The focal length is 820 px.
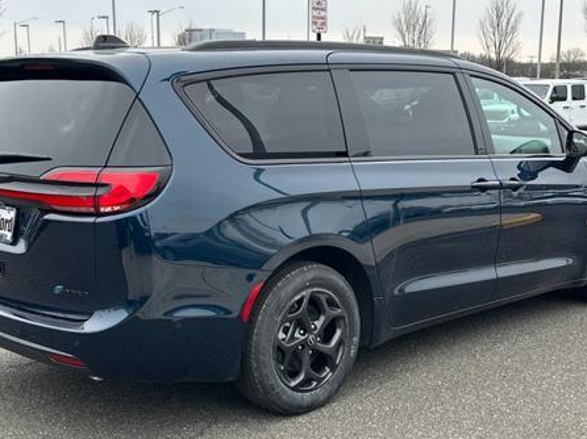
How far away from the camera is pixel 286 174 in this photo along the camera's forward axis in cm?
374

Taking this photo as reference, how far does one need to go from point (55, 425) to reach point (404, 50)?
2.75 m

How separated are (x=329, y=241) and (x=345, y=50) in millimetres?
1136

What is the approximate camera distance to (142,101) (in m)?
3.43

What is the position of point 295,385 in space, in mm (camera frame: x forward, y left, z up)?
(3861, -10, -787)

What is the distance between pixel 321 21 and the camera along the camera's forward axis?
14.7 meters

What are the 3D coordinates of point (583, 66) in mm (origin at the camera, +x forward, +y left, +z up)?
(68283, -24353, 12867)

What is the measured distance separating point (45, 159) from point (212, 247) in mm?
805

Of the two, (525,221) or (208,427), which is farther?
(525,221)

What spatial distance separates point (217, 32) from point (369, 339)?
896 cm

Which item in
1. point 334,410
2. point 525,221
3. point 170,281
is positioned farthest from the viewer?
point 525,221

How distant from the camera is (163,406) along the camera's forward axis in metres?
4.02

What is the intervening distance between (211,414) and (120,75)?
164 cm

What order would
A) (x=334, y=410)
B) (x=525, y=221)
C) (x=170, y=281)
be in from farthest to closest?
(x=525, y=221) > (x=334, y=410) > (x=170, y=281)

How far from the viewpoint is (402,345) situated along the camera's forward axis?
195 inches

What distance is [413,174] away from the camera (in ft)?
14.1

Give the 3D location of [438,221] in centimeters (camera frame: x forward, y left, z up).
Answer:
(438, -78, -1)

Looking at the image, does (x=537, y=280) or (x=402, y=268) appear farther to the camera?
(x=537, y=280)

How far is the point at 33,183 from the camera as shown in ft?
11.4

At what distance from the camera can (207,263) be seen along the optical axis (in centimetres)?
343

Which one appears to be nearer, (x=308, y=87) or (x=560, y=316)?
(x=308, y=87)

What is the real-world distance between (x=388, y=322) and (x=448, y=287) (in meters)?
0.47

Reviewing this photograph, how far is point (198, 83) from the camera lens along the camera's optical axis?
142 inches
